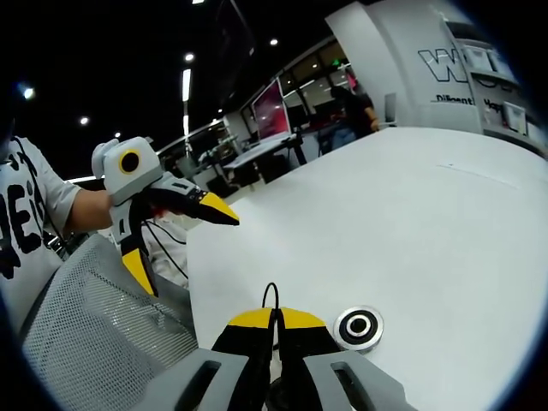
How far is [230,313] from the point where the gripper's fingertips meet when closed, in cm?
10.7

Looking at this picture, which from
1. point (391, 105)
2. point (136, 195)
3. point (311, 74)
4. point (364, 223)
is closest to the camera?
point (136, 195)

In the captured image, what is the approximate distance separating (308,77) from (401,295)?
4276mm

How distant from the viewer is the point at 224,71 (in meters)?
2.567

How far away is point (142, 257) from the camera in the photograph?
12.8 cm

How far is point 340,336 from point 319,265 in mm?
106

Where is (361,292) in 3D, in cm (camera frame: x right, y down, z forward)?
(8.6, 7.5, 15.8)

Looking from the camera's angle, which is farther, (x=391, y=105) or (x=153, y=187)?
(x=391, y=105)

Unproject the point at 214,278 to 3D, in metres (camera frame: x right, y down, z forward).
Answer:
(-0.098, 0.097, 0.266)

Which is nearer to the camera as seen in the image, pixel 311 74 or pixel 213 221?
pixel 213 221

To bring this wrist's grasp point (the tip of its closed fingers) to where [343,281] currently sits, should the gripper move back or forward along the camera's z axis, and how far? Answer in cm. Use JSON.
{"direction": "forward", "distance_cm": 5.3}

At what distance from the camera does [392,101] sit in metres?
1.392

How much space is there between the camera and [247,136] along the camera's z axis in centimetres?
484.5

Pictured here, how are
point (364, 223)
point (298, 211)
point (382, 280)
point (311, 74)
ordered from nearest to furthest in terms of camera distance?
point (382, 280), point (364, 223), point (298, 211), point (311, 74)

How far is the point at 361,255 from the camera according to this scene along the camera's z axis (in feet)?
0.653

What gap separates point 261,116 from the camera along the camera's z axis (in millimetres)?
770

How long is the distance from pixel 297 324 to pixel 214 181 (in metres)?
3.518

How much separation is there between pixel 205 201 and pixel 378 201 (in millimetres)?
269

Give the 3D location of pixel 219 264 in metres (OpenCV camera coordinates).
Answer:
(-0.098, 0.080, 0.297)

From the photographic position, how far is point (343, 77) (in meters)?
2.445

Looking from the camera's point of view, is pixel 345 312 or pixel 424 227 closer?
pixel 345 312

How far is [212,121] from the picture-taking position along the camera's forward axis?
4.472 m

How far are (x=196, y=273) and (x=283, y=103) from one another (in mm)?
605

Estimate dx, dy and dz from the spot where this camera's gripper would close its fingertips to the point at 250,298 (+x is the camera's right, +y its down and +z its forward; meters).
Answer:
(-0.036, 0.037, 0.082)

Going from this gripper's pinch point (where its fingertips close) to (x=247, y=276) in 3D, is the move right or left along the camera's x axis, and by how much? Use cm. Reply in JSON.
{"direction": "left", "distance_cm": 4.4}

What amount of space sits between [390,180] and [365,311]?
30.8 centimetres

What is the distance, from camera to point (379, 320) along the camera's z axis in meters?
0.108
